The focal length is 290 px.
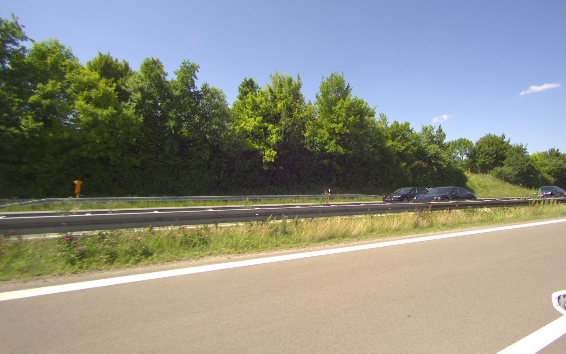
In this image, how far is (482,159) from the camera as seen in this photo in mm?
66461

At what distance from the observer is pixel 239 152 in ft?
102

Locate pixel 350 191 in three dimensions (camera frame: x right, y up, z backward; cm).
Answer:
(838, -154, -3743)

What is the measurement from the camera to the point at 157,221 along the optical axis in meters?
6.24

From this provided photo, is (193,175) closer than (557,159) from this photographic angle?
Yes

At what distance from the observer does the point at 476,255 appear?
5919 mm

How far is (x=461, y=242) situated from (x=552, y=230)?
14.8 ft

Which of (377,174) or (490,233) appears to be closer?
(490,233)

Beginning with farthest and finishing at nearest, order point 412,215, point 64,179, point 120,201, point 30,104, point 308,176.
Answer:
point 308,176 → point 30,104 → point 64,179 → point 120,201 → point 412,215

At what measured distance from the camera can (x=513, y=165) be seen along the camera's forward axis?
64.0 metres

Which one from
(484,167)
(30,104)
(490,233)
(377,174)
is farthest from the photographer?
(484,167)

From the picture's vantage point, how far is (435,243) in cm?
681

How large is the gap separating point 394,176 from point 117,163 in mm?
35327

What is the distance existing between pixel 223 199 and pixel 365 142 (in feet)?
66.7

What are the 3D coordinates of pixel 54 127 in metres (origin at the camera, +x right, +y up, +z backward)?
(-18.21, 3.92, -22.92)

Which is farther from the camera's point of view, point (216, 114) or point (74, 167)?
point (216, 114)

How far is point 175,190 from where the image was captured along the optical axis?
91.3ft

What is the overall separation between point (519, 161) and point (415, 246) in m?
74.9

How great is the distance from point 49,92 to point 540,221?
3146 cm

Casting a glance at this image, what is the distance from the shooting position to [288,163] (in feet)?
116

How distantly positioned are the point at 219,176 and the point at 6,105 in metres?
16.9

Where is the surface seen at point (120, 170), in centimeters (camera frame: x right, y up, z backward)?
(-1443, 75, -2541)

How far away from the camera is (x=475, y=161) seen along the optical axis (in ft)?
218
